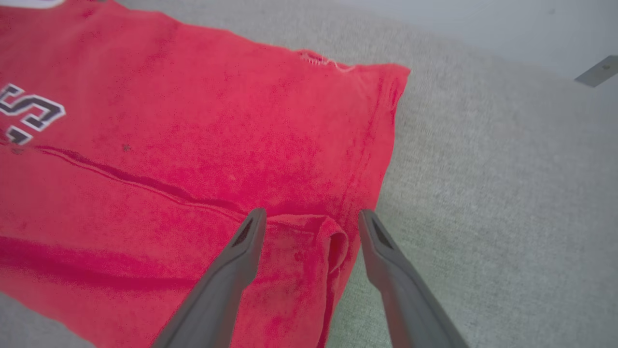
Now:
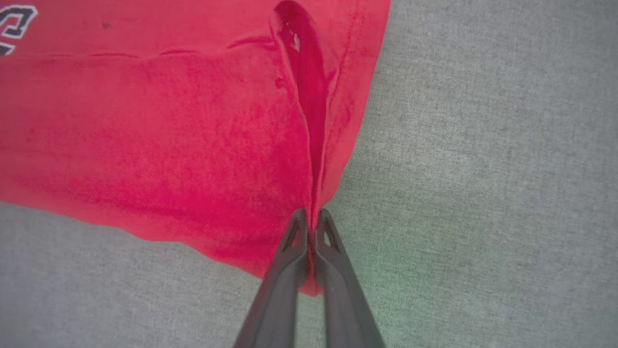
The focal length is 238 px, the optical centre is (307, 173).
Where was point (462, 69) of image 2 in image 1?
[444, 257]
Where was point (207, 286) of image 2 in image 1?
out of view
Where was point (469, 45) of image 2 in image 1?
[453, 234]
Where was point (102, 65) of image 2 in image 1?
[114, 194]
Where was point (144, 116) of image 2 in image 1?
[143, 253]
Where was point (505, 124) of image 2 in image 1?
[477, 318]
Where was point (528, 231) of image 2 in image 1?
out of view
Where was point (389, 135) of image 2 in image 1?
[370, 314]
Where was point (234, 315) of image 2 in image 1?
out of view
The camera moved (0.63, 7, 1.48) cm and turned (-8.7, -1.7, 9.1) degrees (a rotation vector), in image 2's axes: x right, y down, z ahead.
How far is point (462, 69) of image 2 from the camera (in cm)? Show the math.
Match in image 1: (444, 257)
Lens distortion: small
Without the rotation = (444, 257) rotated by (8.7, 1.7, -9.1) degrees = (457, 197)
Disparity in y = 197 − 69 = 128 px
Pixels from centre = 197 − 173 = 24 px
Depth = (focal length × move down − pixels from centre × move ahead) / disparity = (238 × 7 − 24 × 1.48) / 128 = (1666 − 35.52) / 128 = 1630.48 / 128 = 12.7 cm
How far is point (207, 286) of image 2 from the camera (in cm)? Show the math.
Match in image 1: out of view, so can't triangulate
Depth ≈ 12.7 cm
